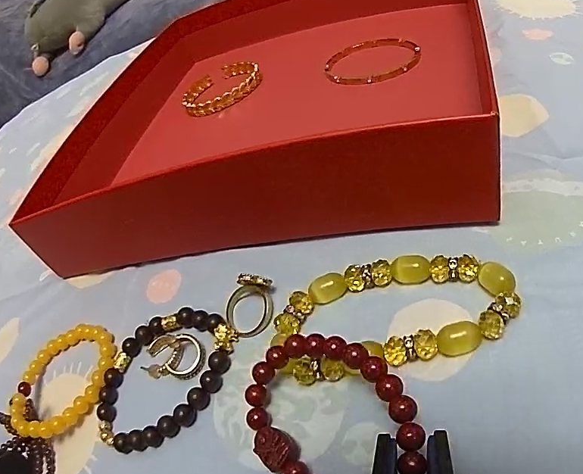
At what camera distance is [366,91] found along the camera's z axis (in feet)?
0.861

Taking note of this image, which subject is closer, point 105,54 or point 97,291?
point 97,291

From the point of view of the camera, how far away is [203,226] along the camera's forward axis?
201mm

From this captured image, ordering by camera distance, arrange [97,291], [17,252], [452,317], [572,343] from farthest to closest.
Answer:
1. [17,252]
2. [97,291]
3. [452,317]
4. [572,343]

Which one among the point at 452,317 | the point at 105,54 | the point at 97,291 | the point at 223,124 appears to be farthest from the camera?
the point at 105,54

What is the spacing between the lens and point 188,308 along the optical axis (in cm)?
19.3

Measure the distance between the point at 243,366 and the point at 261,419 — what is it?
0.086 feet

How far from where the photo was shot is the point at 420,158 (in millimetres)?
151

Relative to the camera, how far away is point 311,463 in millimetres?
134

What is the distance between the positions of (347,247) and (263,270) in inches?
1.45

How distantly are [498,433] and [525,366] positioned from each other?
0.077 feet

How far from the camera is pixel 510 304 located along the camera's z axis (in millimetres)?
138

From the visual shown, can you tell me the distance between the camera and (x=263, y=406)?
153 millimetres

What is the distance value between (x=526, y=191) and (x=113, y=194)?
0.562ft

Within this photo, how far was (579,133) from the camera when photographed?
0.601 ft

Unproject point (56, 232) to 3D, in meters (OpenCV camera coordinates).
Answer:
(-0.123, -0.008, 0.223)

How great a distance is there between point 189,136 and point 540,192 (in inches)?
8.69

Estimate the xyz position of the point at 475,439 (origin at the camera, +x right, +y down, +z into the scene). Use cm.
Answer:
(5.1, 5.8, 11.7)

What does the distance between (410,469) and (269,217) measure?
4.40 inches

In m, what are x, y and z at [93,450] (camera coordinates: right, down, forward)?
(-0.089, 0.083, 0.172)

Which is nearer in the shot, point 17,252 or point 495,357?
point 495,357

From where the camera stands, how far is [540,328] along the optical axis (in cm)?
13.2
